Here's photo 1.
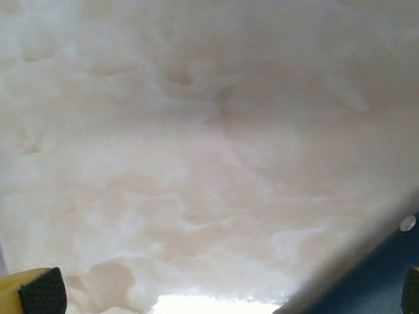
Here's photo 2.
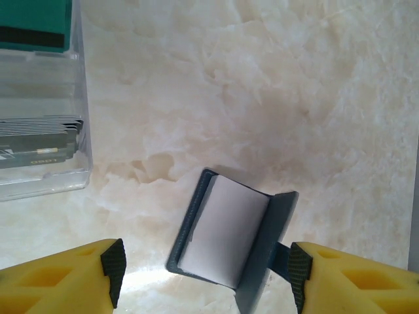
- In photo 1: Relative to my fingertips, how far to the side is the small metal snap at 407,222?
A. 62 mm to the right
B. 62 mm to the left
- A.
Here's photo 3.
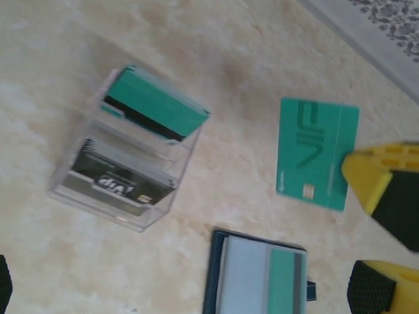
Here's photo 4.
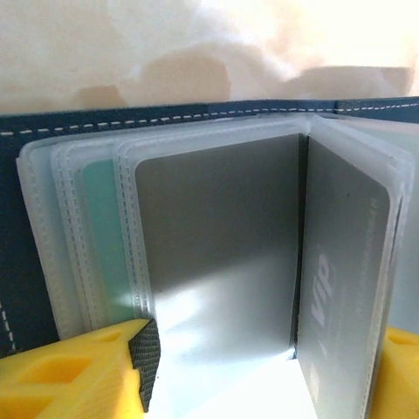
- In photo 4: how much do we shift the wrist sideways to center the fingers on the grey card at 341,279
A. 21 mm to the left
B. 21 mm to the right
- B.
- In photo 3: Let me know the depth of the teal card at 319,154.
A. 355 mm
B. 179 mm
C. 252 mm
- C.
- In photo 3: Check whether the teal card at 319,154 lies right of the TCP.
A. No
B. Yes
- B.
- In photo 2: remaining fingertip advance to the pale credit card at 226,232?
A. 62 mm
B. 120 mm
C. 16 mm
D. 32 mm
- B.
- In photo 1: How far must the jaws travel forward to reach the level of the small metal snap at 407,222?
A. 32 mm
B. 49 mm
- A.
